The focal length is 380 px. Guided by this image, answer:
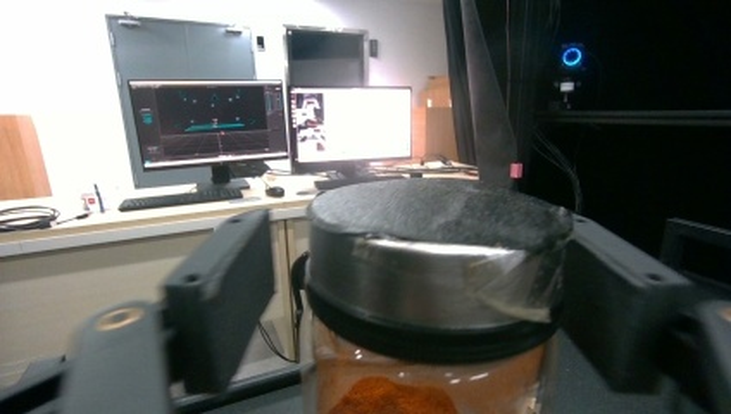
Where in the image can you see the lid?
[438, 211]

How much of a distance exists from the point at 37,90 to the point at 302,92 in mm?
2281

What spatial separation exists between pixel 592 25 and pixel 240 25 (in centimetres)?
272.9

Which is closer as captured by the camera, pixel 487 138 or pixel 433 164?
pixel 487 138

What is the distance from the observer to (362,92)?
5.918ft

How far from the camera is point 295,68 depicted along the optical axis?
3.271 meters

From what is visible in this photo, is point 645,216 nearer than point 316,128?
Yes

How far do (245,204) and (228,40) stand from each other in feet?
7.258

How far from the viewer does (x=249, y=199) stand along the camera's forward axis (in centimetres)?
149.0

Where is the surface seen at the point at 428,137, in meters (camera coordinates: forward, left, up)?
(2.197, -0.369, 0.414)

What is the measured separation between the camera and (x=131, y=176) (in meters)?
2.971

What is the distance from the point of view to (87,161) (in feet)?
9.323

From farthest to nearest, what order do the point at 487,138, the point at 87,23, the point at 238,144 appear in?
the point at 87,23
the point at 238,144
the point at 487,138

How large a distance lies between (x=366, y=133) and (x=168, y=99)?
0.879m

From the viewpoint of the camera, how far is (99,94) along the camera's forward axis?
2793mm

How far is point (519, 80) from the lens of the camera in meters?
1.334

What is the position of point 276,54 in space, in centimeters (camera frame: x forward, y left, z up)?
(321.6, 76.2, 132.1)

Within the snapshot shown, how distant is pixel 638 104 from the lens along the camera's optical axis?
1.121m
